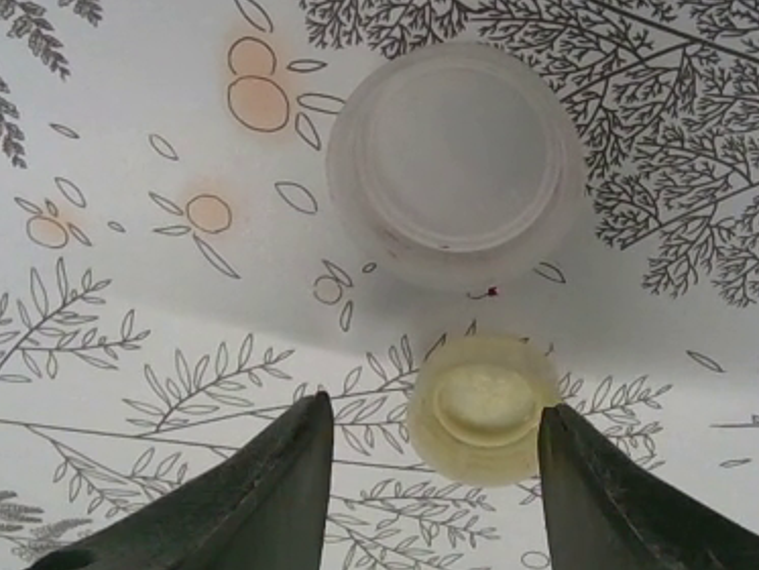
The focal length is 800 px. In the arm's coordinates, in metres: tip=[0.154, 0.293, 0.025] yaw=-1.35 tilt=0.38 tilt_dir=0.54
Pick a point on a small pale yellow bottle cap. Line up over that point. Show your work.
Small pale yellow bottle cap: pixel (483, 393)
Where the gripper would land: (443, 378)
Gap right in the picture ≈ 0.008 m
Gap up in the picture ≈ -0.003 m
Picture right, in the arm's axes = (cos(yaw), sin(yaw)) = (cos(-1.35), sin(-1.35)) = (0.219, -0.976)
Picture up, in the arm's axes = (-sin(yaw), cos(yaw)) = (0.976, 0.219)
Move = gap right * picture right + gap up * picture up = 0.008 * (0.219, -0.976) + (-0.003) * (0.976, 0.219) = (-0.001, -0.008) m
New position = tip + move = (0.154, 0.293) + (-0.001, -0.008) = (0.153, 0.285) m
Length of the move = sqrt((-0.001)^2 + (-0.008)^2) = 0.008 m
Lined up to begin with (within 0.02 m)? 0.008 < 0.02, so yes
